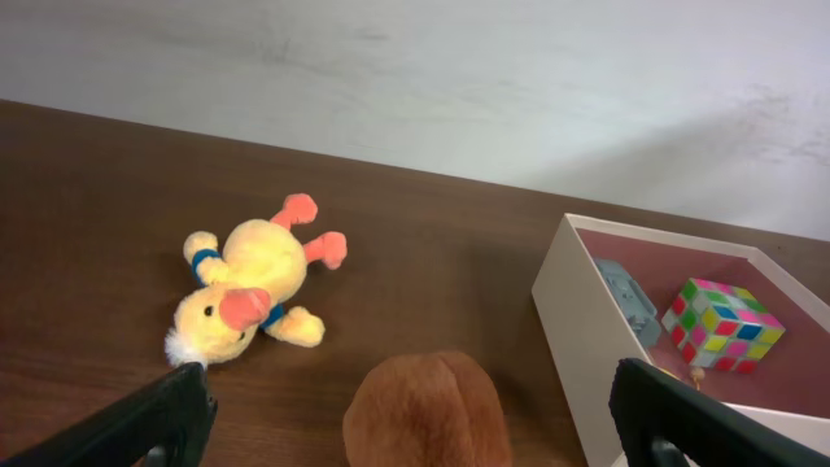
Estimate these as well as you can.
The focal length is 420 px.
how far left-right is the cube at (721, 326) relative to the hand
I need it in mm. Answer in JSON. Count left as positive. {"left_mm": -251}
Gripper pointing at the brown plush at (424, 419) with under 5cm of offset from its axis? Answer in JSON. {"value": false}
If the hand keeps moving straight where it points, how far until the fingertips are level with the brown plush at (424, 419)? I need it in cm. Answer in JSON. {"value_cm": 6.1}
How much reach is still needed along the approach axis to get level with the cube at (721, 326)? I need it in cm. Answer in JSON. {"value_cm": 20.4}
